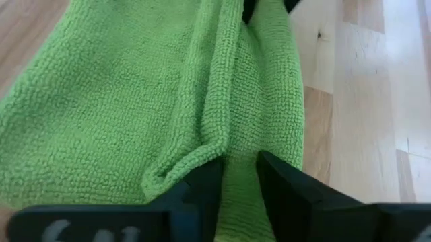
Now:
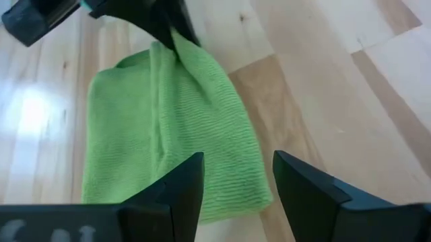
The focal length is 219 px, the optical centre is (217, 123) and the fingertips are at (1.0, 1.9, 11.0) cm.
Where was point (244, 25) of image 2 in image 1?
[319, 43]
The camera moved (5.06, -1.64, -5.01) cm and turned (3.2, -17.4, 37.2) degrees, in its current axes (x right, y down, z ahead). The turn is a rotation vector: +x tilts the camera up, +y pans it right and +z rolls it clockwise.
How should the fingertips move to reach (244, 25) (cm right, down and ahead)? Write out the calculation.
Match in image 1: (319, 43)
Lens distortion: small
Without the rotation = (319, 43) rotated by (-3.2, 17.4, -37.2) degrees = (324, -29)
Shift in x = 324 − 244 = 80 px
Pixels from centre = 324 − 217 = 107 px
Depth = (focal length × move right − pixels from centre × move ahead) / shift = (219 × 5.06 − 107 × (-5.01)) / 80 = (1108.14 − (-536.07)) / 80 = 1644.21 / 80 = 20.6 cm
Right of the camera = (x − centre x) × depth / focal length = (244 − 217) × 20.6 / 219 = 2.5 cm
Down from the camera = (y − centre y) × depth / focal length = (25 − 123) × 20.6 / 219 = -9.2 cm
Offset = (right, down, depth) − fingertips = (2.5, -9.2, 20.6) − (1.0, 1.9, 11.0) = (1.5, -11.1, 9.6) cm
Between the fingers? no
